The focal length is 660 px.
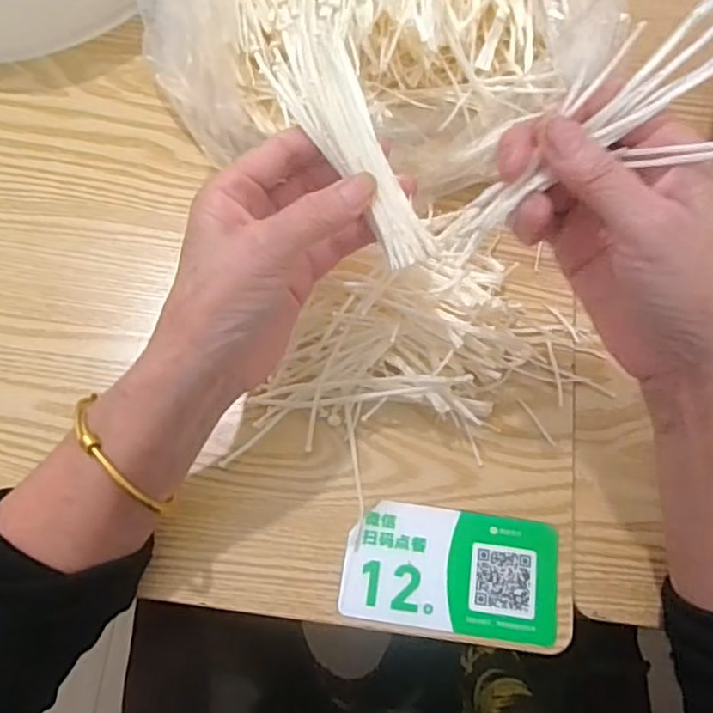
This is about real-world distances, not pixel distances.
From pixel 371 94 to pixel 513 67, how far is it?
88 millimetres

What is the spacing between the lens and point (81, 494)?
275 millimetres

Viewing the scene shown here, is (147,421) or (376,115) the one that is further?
(376,115)

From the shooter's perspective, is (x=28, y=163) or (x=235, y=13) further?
(x=28, y=163)

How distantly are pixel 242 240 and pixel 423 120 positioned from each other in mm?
184

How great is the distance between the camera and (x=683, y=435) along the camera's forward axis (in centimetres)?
27.0

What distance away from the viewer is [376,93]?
15.37 inches

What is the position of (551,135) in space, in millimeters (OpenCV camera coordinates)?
(75, -84, 252)

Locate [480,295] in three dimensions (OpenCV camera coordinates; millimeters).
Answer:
(64, -32, 341)

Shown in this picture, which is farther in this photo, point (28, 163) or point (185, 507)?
point (28, 163)

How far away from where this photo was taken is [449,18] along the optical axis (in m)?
0.38

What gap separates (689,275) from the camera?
23.2 centimetres

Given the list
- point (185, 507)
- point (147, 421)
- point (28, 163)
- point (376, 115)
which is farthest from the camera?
point (28, 163)

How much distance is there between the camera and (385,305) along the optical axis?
1.122ft

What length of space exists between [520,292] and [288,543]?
201 millimetres

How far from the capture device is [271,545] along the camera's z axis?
13.49 inches

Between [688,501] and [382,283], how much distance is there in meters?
0.17

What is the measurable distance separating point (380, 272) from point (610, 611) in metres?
0.21

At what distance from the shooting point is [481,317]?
0.34 m

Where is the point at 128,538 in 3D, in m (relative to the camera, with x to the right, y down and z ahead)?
(-0.101, 0.081, 0.293)

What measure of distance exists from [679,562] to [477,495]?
0.331 feet

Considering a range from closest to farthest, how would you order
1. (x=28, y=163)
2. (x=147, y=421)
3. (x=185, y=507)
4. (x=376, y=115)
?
(x=147, y=421) < (x=185, y=507) < (x=376, y=115) < (x=28, y=163)

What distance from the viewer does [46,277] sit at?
1.307 ft
